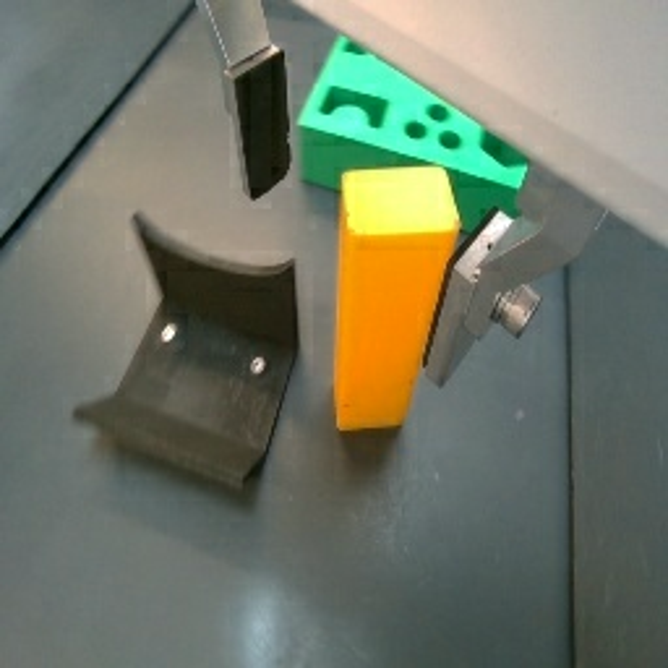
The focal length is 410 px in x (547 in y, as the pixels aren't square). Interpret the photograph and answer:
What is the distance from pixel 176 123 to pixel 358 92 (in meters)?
0.208

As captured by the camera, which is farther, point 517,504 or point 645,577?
point 517,504

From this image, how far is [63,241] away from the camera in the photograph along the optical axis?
376mm

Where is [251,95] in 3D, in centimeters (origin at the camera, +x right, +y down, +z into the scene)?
(-2.7, -6.4, 14.5)

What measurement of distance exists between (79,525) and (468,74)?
301mm

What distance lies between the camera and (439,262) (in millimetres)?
188

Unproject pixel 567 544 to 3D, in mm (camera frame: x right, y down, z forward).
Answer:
(158, 104, 265)

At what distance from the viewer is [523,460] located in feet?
0.949

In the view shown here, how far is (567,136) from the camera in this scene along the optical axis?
0.065 meters

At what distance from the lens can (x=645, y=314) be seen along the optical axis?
0.944ft

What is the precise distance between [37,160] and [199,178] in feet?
0.523

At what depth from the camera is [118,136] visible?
0.443 meters

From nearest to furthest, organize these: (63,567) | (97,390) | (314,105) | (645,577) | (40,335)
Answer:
(645,577) → (63,567) → (97,390) → (40,335) → (314,105)

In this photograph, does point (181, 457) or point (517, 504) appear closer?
point (181, 457)

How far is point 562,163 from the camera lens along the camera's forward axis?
0.220 feet

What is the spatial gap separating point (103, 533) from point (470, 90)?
290 mm

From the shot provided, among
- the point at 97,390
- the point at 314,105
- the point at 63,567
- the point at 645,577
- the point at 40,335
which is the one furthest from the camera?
the point at 314,105

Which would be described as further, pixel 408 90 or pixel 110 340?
pixel 408 90

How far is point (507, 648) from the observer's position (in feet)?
0.785

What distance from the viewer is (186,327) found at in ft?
1.071

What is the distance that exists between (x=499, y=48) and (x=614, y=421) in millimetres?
275

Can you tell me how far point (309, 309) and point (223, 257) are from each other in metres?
0.090

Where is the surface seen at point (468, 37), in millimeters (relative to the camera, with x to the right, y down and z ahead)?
(24, -38, 70)
